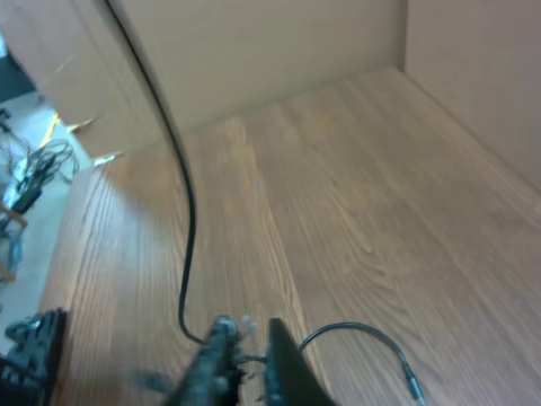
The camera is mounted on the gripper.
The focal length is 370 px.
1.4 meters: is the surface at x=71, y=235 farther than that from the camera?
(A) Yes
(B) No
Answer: (B)
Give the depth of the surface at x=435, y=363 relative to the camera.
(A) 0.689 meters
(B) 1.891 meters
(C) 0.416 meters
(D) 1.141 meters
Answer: (C)
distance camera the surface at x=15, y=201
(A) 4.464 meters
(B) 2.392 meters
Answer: (B)
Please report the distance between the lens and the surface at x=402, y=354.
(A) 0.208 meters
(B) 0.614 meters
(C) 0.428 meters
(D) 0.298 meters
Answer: (C)
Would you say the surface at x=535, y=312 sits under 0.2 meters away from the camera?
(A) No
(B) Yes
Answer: (A)
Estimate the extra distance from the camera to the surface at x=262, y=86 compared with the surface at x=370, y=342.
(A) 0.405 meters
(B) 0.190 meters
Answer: (A)
